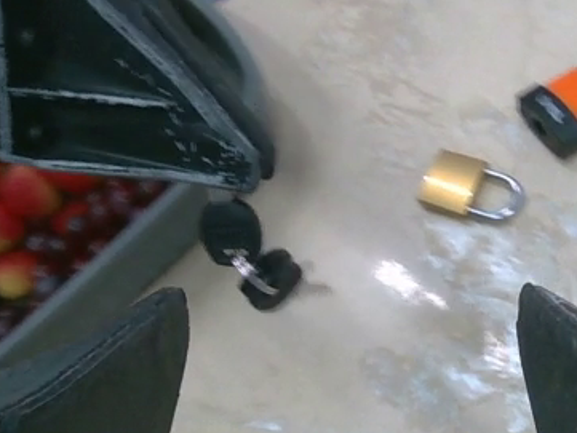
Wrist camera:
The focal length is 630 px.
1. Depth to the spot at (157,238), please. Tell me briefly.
40.3 cm from the camera.
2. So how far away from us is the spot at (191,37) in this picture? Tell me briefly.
Roughly 20.8 cm from the viewpoint.
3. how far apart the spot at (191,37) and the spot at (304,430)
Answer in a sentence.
The distance is about 22.8 cm.
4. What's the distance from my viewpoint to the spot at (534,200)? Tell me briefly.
Looks like 34.7 cm.
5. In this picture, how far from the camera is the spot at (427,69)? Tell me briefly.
42.6 cm.
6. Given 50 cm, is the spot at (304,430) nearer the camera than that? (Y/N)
Y
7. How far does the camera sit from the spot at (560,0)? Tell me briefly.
Maybe 40.3 cm.
